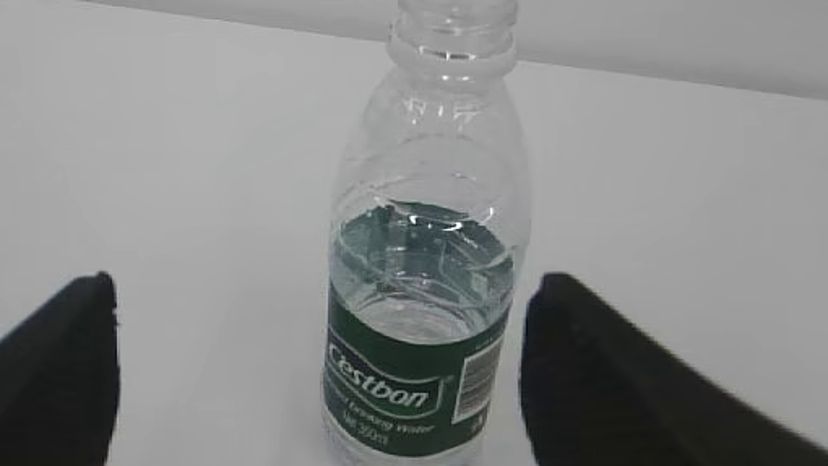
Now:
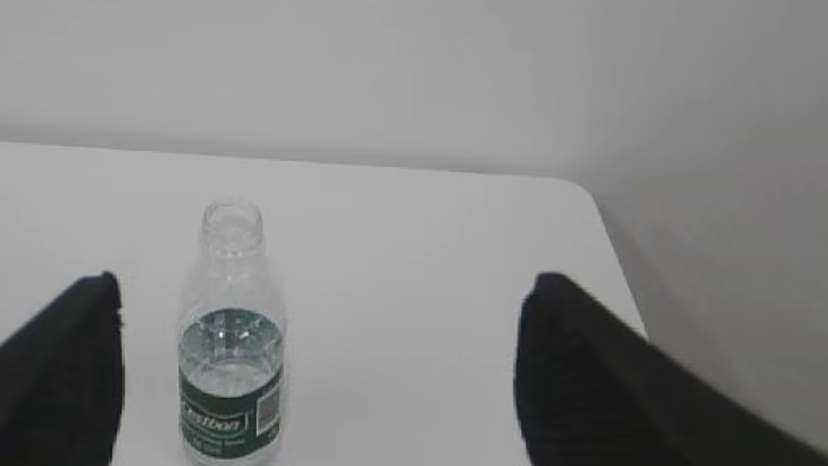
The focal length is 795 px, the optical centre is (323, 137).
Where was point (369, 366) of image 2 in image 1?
hidden
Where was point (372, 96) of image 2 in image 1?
out of view
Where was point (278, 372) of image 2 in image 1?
[502, 319]
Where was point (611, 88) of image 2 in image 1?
out of view
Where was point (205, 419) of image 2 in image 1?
[368, 380]
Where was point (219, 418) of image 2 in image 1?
[394, 381]
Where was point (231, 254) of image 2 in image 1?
[450, 62]
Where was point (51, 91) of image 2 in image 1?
out of view
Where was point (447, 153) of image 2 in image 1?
[727, 67]
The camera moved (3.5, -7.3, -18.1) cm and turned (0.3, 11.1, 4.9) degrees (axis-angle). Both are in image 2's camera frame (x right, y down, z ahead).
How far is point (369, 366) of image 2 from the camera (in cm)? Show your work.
Match in image 1: hidden, so can't triangulate
Depth by eye ~ 52.1 cm
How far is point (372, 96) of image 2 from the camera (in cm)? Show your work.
Match in image 1: out of view, so can't triangulate
Depth by eye ~ 69.0 cm
